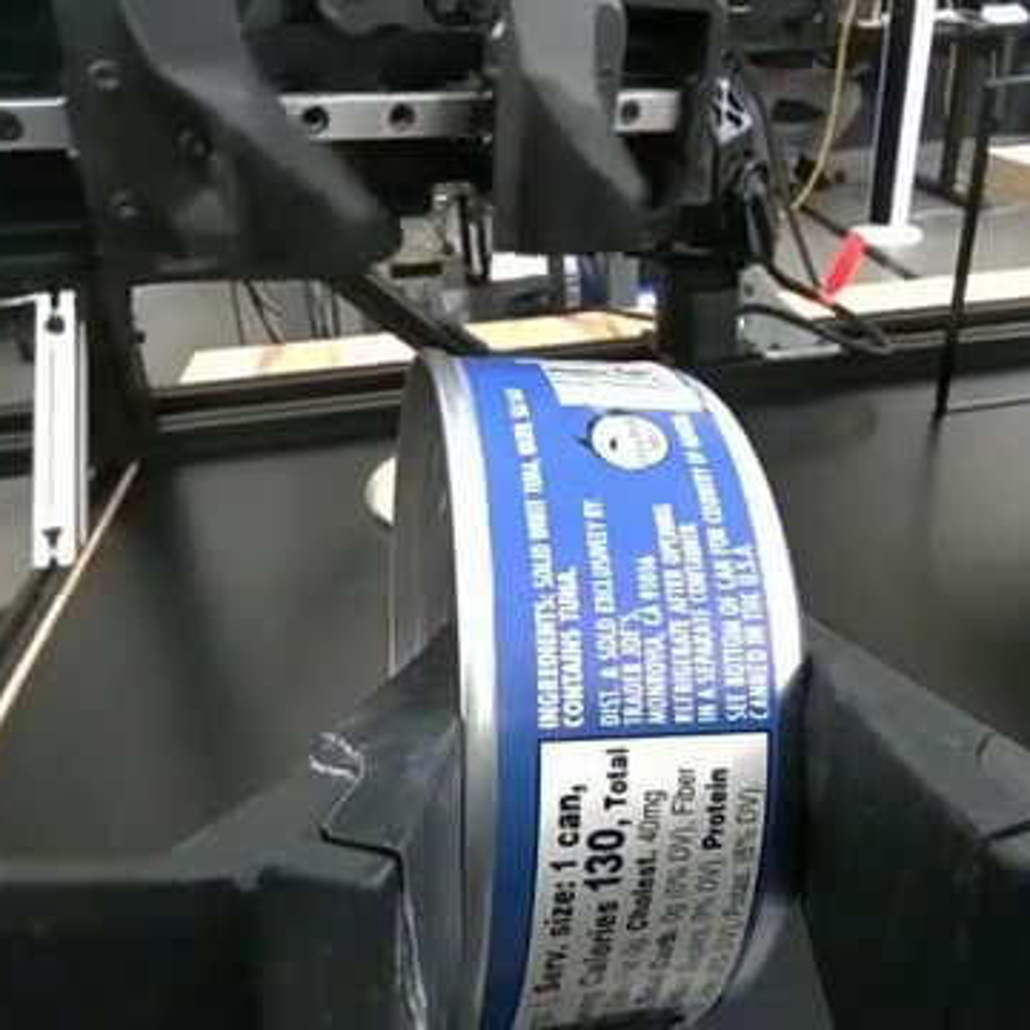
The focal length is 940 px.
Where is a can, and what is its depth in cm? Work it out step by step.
Position in the image: (590, 530)
Edges: (462, 692), (793, 692)
Apparent span = 793 − 462 = 331 px
Physical span ≈ 3.2 cm
Distance = focal length × physical span ÷ apparent span = 940 × 3.2 ÷ 331 = 9.1 cm
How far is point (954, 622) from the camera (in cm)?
37.9
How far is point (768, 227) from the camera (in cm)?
53.6
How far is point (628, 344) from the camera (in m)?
0.622
